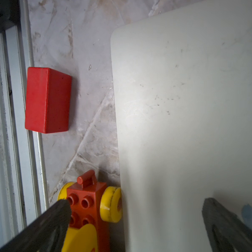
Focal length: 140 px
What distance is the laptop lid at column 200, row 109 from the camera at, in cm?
~11.0cm
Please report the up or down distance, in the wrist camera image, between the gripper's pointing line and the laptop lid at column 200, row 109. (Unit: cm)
up 4.9cm
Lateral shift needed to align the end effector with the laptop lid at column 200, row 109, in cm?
right 4.8cm
